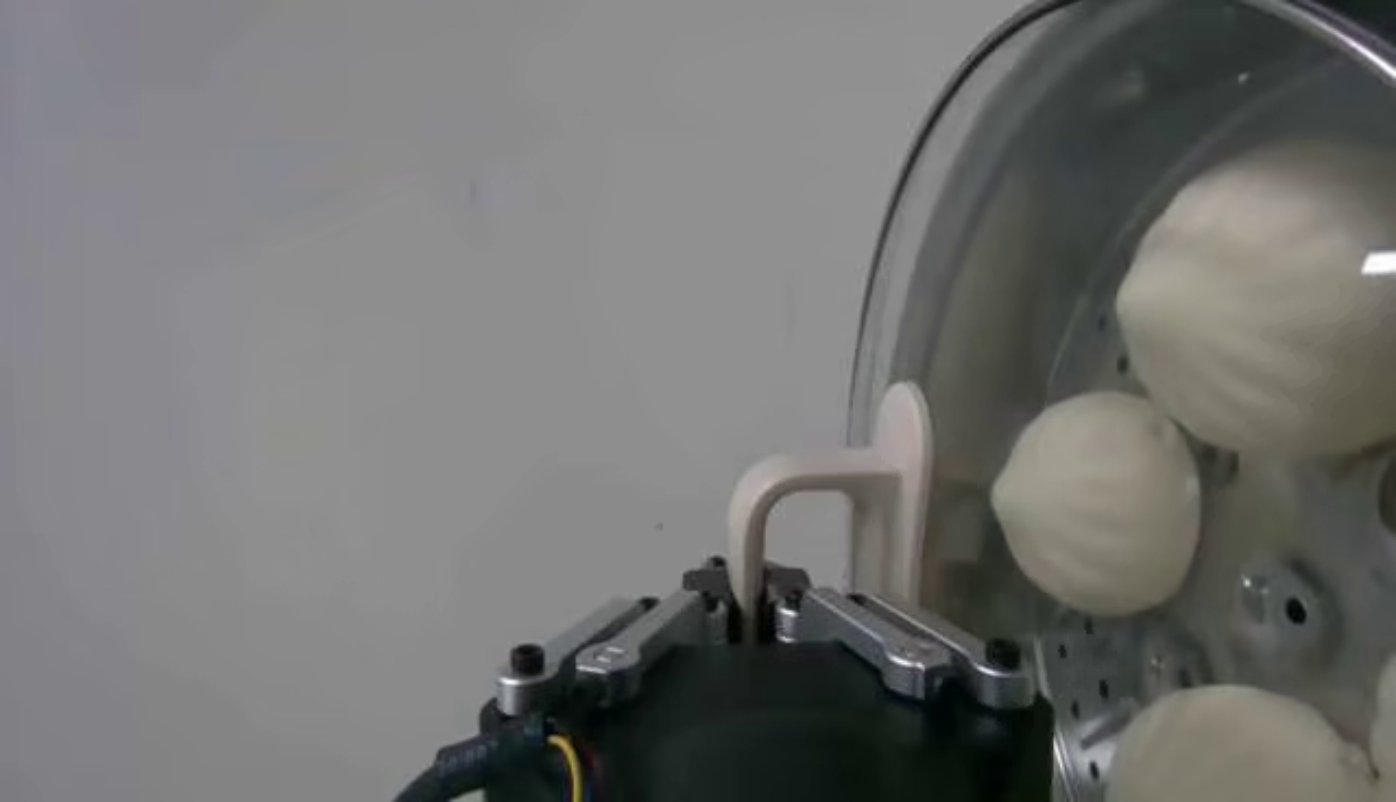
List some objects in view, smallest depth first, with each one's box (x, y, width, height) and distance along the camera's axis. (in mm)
1. white steamed bun: [1117, 142, 279, 316], 161 mm
2. white steamed bun: [1106, 686, 268, 116], 179 mm
3. white steamed bun: [990, 392, 210, 223], 230 mm

